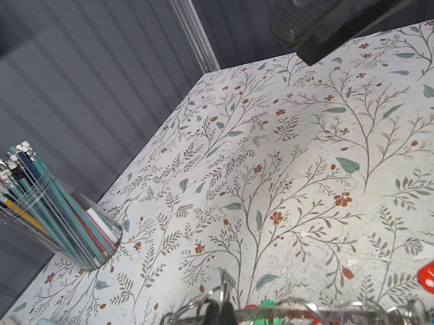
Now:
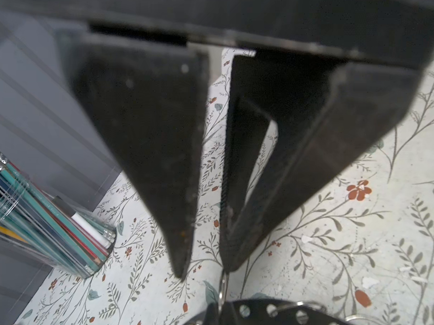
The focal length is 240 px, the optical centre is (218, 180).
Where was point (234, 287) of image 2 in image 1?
[246, 271]
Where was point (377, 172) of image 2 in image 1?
[356, 187]
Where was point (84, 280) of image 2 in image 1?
[89, 272]
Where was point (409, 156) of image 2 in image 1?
[378, 177]
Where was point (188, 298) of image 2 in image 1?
[203, 282]
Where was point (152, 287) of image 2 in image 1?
[167, 274]
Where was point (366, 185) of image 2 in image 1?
[348, 195]
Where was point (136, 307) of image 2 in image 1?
[151, 292]
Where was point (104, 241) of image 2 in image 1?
[113, 236]
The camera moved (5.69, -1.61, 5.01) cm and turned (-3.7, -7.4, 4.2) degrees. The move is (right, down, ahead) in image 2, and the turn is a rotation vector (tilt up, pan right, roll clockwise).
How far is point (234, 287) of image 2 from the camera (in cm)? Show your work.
Match in image 1: (246, 271)
Lens distortion: small, but non-square pixels can throw off triangulation
Estimated depth ≈ 21.3 cm
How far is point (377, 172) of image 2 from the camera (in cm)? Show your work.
Match in image 1: (356, 187)
Lens distortion: small
Corrected for the turn = (356, 187) rotated by (3.7, 7.4, -4.2) degrees = (401, 159)
Disparity in x = 401 - 377 = 24 px
Pixels from centre = 401 - 218 = 183 px
Depth = (focal length · move right - pixels from centre · move ahead) / disparity = (240 · 5.69 - 183 · 5.01) / 24 = (1365.6 - 916.83) / 24 = 448.77 / 24 = 18.7 cm
